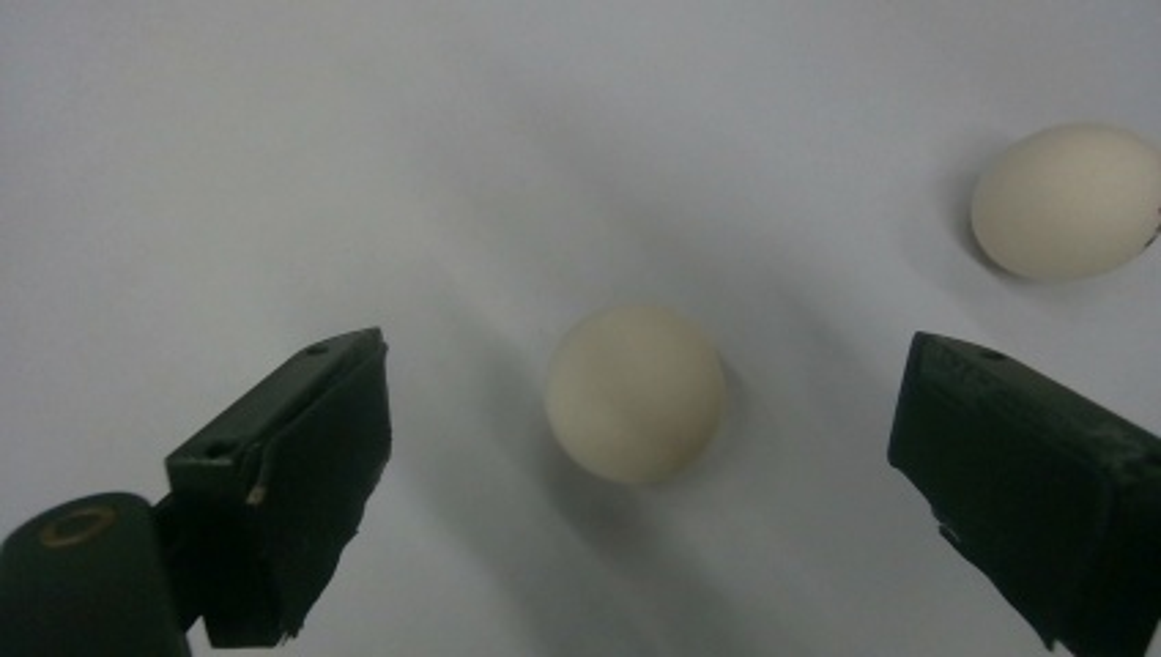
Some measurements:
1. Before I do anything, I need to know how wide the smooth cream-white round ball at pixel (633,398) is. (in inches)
1.5
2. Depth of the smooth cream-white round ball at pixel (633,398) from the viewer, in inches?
4.7
